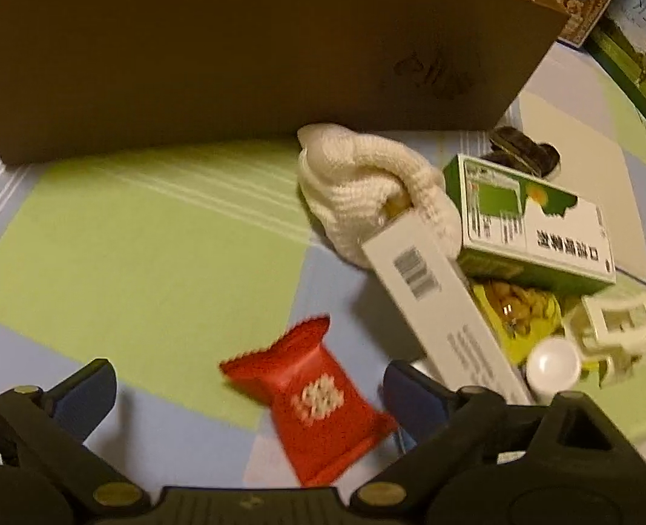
Hey, which is nearer the camera, the spot at column 400, row 161 or the spot at column 489, row 281? the spot at column 400, row 161
Along the viewing direction, how far away is the spot at column 229, row 177? 24.0 centimeters
Please estimate how far the spot at column 229, row 177 lies from the spot at column 489, row 281. 15.4 centimeters
am i right that the spot at column 528, row 289 is further from camera than the spot at column 0, row 438
Reply YES or NO. YES
